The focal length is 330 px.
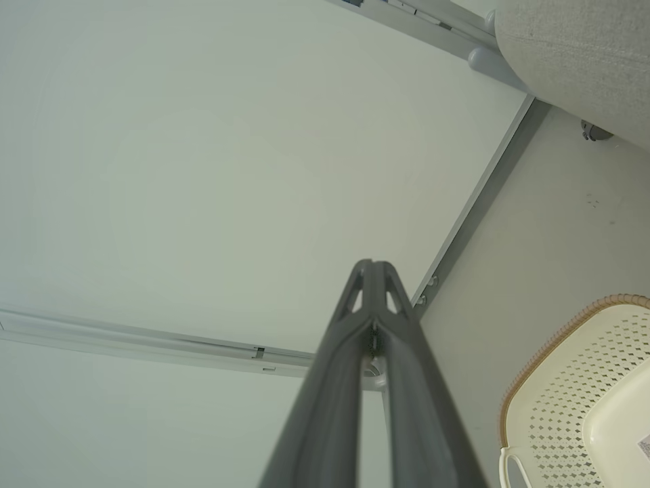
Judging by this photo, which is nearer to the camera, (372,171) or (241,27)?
(241,27)

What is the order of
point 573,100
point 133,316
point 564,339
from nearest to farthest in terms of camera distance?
point 573,100, point 564,339, point 133,316

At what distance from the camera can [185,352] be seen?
1.055 m

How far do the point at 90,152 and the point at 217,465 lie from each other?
809 mm

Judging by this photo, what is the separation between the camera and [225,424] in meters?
0.910

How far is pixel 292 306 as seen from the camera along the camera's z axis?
1062mm

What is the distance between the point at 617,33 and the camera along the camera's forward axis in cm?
20.9

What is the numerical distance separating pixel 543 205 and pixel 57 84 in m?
1.050

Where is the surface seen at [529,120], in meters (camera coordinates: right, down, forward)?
(0.498, -0.302, 0.762)

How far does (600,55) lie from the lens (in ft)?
0.758

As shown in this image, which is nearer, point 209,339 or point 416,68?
point 416,68

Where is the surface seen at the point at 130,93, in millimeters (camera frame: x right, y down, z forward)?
(-395, -307, 733)

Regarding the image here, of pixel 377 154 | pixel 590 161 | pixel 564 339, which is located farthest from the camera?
pixel 377 154

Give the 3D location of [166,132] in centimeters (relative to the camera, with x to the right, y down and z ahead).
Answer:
(-34.0, -24.2, 77.5)

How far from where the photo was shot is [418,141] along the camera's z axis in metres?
0.767

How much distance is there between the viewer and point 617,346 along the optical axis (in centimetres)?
38.8

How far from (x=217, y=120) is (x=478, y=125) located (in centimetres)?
58.2

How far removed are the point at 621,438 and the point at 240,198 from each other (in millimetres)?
881

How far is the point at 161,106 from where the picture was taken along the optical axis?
745mm

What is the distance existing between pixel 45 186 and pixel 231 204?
43.5 cm

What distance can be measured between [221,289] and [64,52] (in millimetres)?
633

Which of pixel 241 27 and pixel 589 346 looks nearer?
pixel 589 346

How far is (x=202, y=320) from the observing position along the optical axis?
1.100 m
